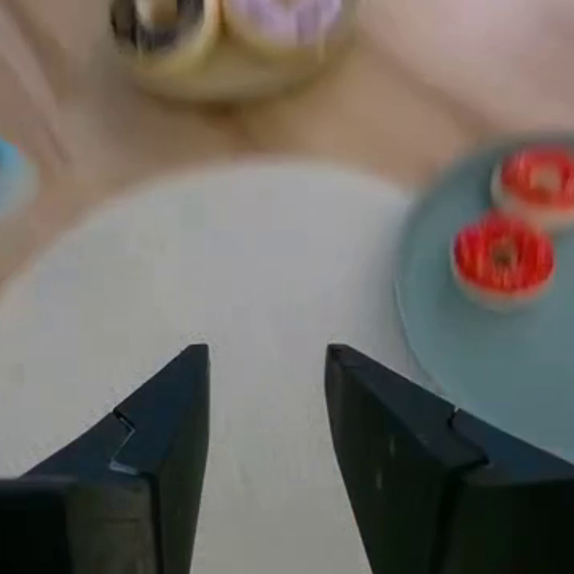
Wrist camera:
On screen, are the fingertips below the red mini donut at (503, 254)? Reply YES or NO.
YES.
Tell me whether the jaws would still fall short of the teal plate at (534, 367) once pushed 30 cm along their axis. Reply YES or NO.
NO
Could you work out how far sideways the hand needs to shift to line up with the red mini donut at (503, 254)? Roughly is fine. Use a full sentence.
With respect to the gripper tips, the lateral displacement of the red mini donut at (503, 254) is 13 cm right.
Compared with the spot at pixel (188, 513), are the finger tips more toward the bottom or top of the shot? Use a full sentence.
The finger tips are nearer the top of the shot than the spot at pixel (188, 513).
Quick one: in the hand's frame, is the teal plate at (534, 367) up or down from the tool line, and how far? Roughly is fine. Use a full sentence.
In the end effector's frame, the vertical correction needed to align with the teal plate at (534, 367) is 7 cm down.
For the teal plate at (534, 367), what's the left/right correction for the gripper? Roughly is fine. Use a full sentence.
The left-right offset of the teal plate at (534, 367) with respect to the end effector is 14 cm right.
